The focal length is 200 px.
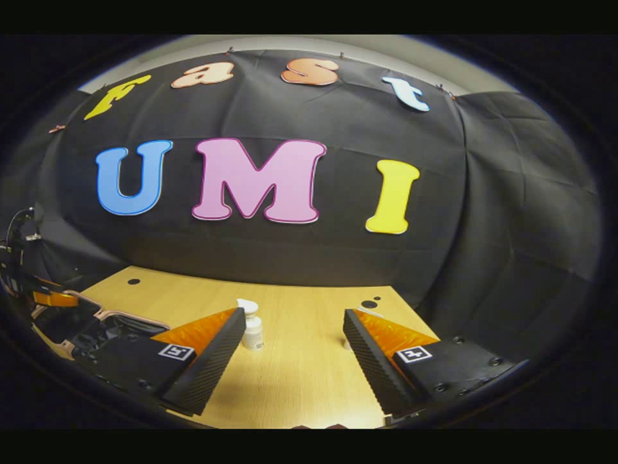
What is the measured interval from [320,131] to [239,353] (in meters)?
0.707

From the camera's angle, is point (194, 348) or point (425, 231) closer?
point (194, 348)

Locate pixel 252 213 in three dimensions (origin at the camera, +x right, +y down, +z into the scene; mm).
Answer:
(-167, -64, 567)

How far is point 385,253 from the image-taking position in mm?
683

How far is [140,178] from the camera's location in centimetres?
43.4

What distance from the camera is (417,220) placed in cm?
65.3

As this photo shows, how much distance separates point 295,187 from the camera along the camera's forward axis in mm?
560

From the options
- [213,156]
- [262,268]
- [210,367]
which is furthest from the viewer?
[262,268]

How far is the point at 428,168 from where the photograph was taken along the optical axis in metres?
0.588

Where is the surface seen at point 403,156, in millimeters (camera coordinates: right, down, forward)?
(336, -304, 566)

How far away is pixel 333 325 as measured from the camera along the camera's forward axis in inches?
19.25

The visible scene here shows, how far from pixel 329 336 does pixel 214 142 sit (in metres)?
0.707

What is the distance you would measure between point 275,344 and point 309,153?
0.589 meters

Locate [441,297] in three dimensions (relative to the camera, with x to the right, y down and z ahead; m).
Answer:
(0.648, 0.329, 0.700)

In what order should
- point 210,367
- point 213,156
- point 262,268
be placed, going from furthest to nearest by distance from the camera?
point 262,268 → point 213,156 → point 210,367

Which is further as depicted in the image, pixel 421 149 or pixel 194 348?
pixel 421 149

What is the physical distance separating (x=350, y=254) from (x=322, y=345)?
0.364m

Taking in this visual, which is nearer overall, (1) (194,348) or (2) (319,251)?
(1) (194,348)

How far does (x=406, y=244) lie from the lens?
2.236ft

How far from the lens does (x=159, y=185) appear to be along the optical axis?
1.545 ft

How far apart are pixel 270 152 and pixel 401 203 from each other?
0.470m

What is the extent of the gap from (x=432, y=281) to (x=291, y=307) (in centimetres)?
70.0

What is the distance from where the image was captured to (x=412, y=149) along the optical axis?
55.8 centimetres
